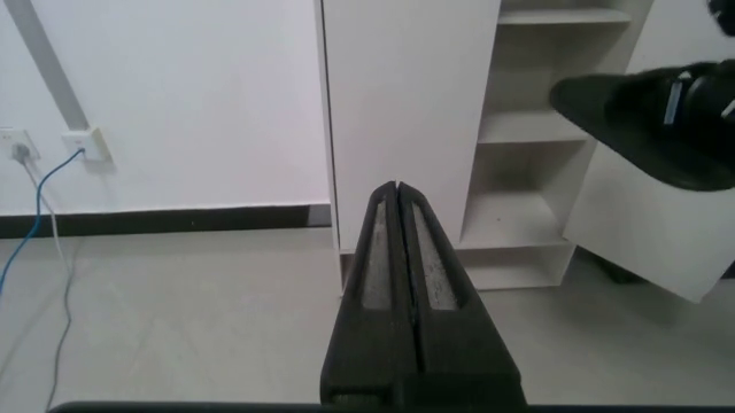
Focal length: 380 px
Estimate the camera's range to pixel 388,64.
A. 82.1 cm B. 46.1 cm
B. 46.1 cm
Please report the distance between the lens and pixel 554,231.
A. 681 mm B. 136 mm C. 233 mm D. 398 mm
A. 681 mm
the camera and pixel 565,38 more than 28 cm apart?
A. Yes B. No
A. Yes
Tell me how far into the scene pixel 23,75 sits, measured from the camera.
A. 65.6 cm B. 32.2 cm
A. 65.6 cm
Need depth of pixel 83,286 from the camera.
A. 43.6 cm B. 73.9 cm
B. 73.9 cm
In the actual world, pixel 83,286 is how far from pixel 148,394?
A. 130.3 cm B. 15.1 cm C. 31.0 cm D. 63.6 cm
C. 31.0 cm
